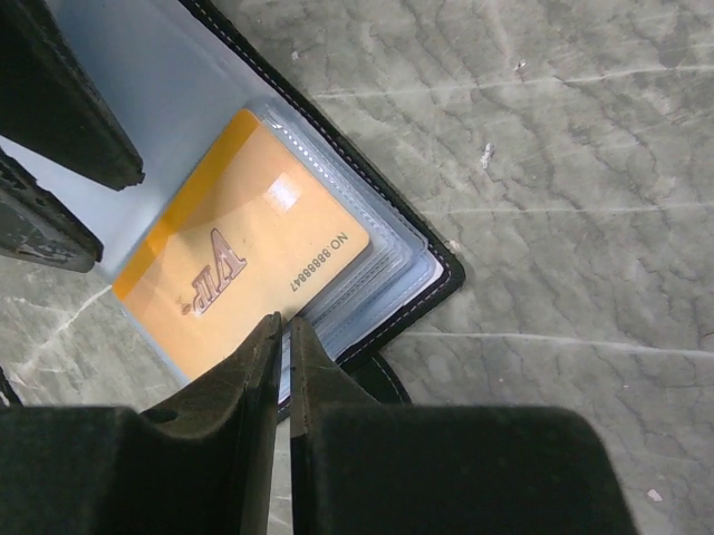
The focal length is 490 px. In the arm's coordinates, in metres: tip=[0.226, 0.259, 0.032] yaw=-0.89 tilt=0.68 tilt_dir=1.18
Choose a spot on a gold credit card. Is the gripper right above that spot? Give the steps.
Gold credit card: pixel (245, 269)
Where the gripper would land: (309, 302)
Error right in the image ≈ -0.014 m
Error up in the image ≈ 0.016 m
Image right, in the arm's axes = (cos(yaw), sin(yaw)) = (cos(-0.89), sin(-0.89)) = (0.629, -0.777)
Image up, in the arm's axes = (-sin(yaw), cos(yaw)) = (0.777, 0.629)
Move = error right · image right + error up · image up = -0.014 · (0.629, -0.777) + 0.016 · (0.777, 0.629) = (0.004, 0.021) m
Goal = tip + move = (0.226, 0.259) + (0.004, 0.021) = (0.230, 0.280) m
Length of the move = √(0.004² + 0.021²) = 0.021 m
Lined up (within 0.02 m)? 0.021 ≥ 0.02, so no
